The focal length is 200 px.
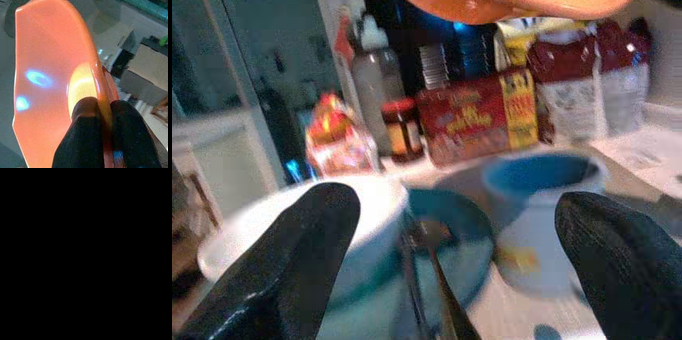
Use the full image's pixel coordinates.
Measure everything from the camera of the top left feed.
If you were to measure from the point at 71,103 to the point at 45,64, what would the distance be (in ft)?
0.14

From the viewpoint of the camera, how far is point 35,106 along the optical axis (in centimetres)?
21.3

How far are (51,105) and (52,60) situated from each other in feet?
0.17

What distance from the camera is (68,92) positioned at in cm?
19.5

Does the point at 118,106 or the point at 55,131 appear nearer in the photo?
the point at 118,106

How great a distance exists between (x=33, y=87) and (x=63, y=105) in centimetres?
3.8

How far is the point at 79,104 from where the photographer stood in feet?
0.28

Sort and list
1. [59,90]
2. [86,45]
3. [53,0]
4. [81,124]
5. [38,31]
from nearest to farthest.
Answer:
[81,124], [86,45], [53,0], [38,31], [59,90]

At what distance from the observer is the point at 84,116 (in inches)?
2.88

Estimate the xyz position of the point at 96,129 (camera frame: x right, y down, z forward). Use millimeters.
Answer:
(4, 16, 67)

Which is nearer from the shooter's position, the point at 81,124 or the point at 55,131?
the point at 81,124

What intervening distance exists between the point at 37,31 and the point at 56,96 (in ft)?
0.23

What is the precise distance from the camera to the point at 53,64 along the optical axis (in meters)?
0.19

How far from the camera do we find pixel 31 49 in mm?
180

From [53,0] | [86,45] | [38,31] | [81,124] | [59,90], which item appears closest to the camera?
[81,124]

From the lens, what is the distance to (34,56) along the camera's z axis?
184mm

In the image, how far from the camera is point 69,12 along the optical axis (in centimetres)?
10.3

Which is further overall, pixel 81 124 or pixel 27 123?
pixel 27 123

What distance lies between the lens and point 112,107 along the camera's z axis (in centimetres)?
8.5

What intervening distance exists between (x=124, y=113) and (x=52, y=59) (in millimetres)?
121

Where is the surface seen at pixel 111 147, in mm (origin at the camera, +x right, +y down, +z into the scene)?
(12, 27, 82)

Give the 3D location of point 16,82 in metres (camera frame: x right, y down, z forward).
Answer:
(-0.071, -0.002, 0.207)
